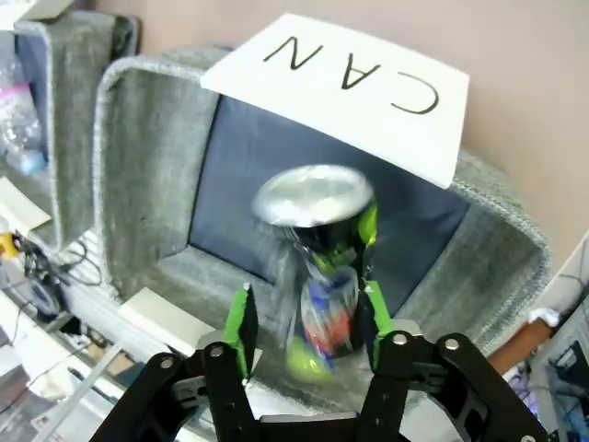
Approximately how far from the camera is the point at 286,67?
153 millimetres

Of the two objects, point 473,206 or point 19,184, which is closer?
point 473,206

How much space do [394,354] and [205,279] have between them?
248 millimetres

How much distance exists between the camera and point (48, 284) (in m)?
0.664

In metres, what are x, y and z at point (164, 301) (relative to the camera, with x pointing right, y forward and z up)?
(-0.125, 0.289, -0.069)

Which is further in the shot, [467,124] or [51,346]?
[51,346]

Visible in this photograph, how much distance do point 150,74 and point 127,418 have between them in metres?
0.194

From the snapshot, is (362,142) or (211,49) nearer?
(362,142)

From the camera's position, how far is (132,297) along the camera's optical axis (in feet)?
0.899

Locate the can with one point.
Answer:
(322, 267)

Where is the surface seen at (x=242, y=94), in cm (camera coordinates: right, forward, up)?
(-2.5, 14.1, 6.0)

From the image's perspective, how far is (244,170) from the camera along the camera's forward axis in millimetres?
266

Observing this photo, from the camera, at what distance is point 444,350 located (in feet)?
0.309

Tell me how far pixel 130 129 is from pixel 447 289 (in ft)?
0.866

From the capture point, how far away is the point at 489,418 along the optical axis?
6.8 cm

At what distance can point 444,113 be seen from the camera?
0.492ft

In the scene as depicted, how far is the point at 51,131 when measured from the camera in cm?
19.3

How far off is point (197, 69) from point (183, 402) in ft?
0.469
